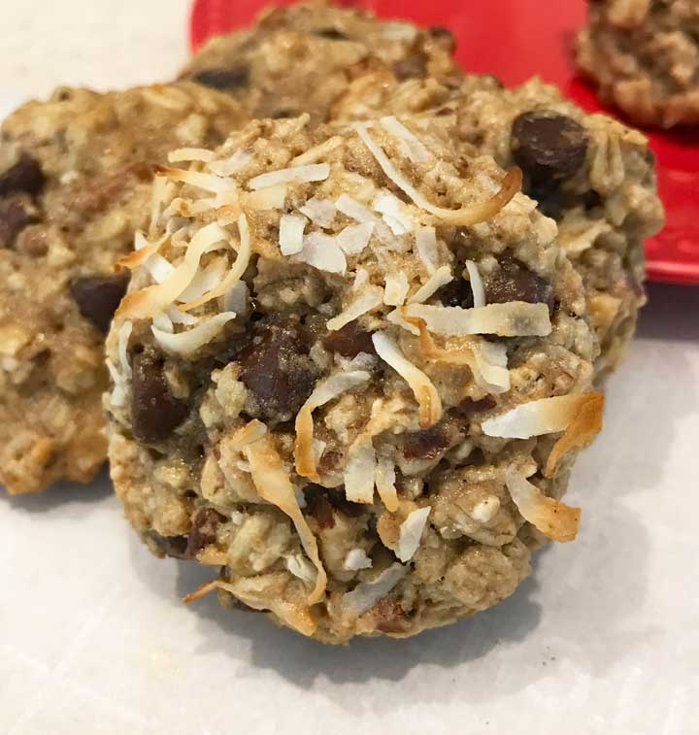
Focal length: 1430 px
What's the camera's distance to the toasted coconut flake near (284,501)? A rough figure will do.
0.16 m.
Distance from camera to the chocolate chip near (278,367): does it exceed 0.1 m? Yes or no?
Yes.
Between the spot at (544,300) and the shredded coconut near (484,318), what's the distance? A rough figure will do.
0.01 m.
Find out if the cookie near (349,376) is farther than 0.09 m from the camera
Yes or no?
Yes.
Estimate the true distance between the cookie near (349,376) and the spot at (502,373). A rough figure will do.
0.02 m.
